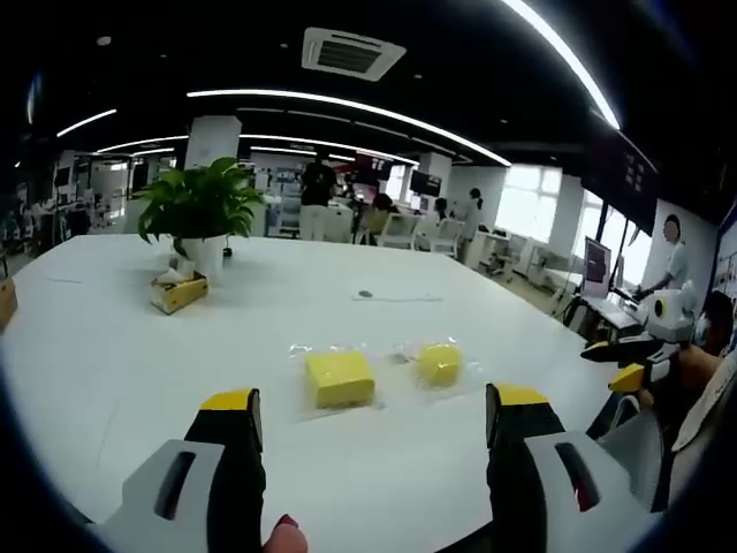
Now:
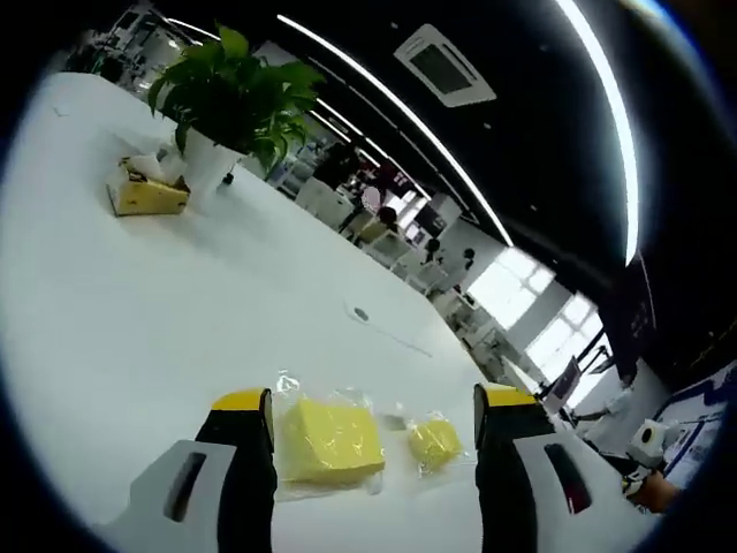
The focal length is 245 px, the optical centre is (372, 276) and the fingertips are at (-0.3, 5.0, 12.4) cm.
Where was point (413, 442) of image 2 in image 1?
[417, 368]
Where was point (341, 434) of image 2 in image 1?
[337, 367]
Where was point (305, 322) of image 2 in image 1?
[316, 316]
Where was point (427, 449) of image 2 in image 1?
[430, 370]
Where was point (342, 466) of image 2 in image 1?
[335, 383]
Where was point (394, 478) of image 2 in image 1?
[399, 396]
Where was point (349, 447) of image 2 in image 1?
[341, 373]
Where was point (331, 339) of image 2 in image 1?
[338, 320]
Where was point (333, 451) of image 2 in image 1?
[330, 377]
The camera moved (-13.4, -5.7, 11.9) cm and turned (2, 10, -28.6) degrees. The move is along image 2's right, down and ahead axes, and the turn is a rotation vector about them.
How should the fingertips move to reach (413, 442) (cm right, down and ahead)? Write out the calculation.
Same point in image 1: (417, 368)
Lens distortion: too large to triangulate
Depth by eye ≈ 28.0 cm
Right of the camera ≈ 5.7 cm
Down from the camera ≈ 23.1 cm
Offset = (right, down, depth) − fingertips = (5.7, 23.1, 28.0) − (-0.3, 5.0, 12.4) = (6.0, 18.1, 15.6) cm
Would closing now pinch that exact spot? no
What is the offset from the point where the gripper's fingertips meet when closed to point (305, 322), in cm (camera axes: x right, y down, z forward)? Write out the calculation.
Same point in image 1: (316, 316)
Lens distortion: small
Corrected for the turn = (316, 316) rotated by (-2, -10, 28.6) degrees = (254, 282)
Shift in x = 254 − 305 = -51 px
Pixels from centre = 254 − 372 = -118 px
Depth = (focal length × move right − pixels from centre × move ahead) / shift = (245 × (-13.4) − (-118) × 11.9) / (-51) = (-3283 − (-1404.2)) / (-51) = -1878.8 / (-51) = 36.8 cm
Right of the camera ≈ -10.5 cm
Down from the camera ≈ 7.1 cm
Offset = (right, down, depth) − fingertips = (-10.5, 7.1, 36.8) − (-0.3, 5.0, 12.4) = (-10.2, 2.1, 24.4) cm
Would closing now pinch that exact spot? no
